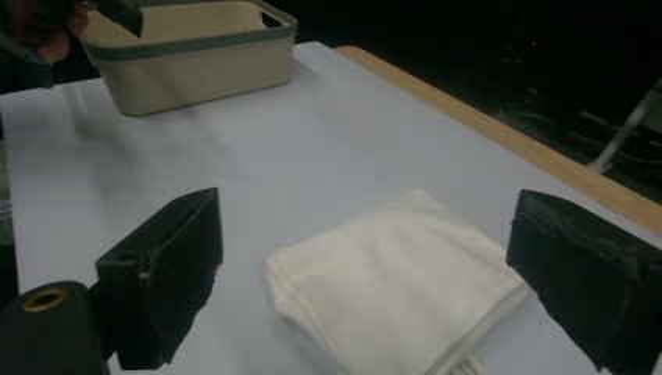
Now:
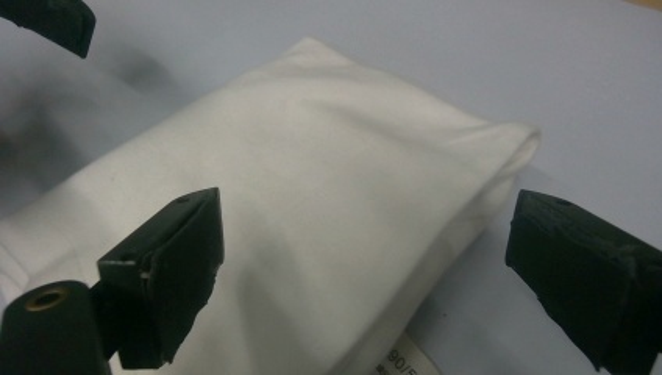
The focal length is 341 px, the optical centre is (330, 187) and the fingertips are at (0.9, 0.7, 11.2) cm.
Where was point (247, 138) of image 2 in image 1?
[398, 239]
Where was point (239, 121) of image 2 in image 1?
[393, 229]
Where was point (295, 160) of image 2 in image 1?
[425, 255]
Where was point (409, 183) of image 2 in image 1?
[483, 278]
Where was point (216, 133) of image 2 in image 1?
[382, 233]
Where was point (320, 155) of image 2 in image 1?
[438, 256]
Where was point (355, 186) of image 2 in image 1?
[457, 274]
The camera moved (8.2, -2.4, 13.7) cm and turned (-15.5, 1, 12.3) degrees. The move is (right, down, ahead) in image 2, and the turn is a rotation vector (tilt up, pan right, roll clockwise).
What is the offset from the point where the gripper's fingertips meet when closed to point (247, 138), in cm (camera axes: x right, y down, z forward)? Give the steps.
Match in image 1: (398, 239)
Lens distortion: small
Without the rotation = (398, 239) rotated by (15.5, -1, -12.3) degrees = (391, 132)
Parallax in x = 391 − 247 = 144 px
Pixels from centre = 391 − 330 = 61 px
Depth = (focal length × move right − pixels from centre × move ahead) / parallax = (341 × 8.2 − 61 × 13.7) / 144 = (2796.2 − 835.7) / 144 = 1960.5 / 144 = 13.6 cm
Right of the camera = (x − centre x) × depth / focal length = (247 − 330) × 13.6 / 341 = -3.3 cm
Down from the camera = (y − centre y) × depth / focal length = (138 − 187) × 13.6 / 341 = -2.0 cm
From the fingertips = (right, down, depth) − fingertips = (-3.3, -2.0, 13.6) − (0.9, 0.7, 11.2) = (-4.2, -2.7, 2.4) cm
Is that point where the fingertips would close? no
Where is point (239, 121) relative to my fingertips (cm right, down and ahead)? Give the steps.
Match in image 1: (393, 229)
Lens distortion: small
Without the rotation = (393, 229) rotated by (15.5, -1, -12.3) degrees = (385, 123)
Parallax in x = 385 − 239 = 146 px
Pixels from centre = 385 − 330 = 55 px
Depth = (focal length × move right − pixels from centre × move ahead) / parallax = (341 × 8.2 − 55 × 13.7) / 146 = (2796.2 − 753.5) / 146 = 2042.7 / 146 = 14.0 cm
Right of the camera = (x − centre x) × depth / focal length = (239 − 330) × 14.0 / 341 = -3.7 cm
Down from the camera = (y − centre y) × depth / focal length = (121 − 187) × 14.0 / 341 = -2.7 cm
From the fingertips = (right, down, depth) − fingertips = (-3.7, -2.7, 14.0) − (0.9, 0.7, 11.2) = (-4.6, -3.4, 2.8) cm
Is that point where the fingertips would close? no
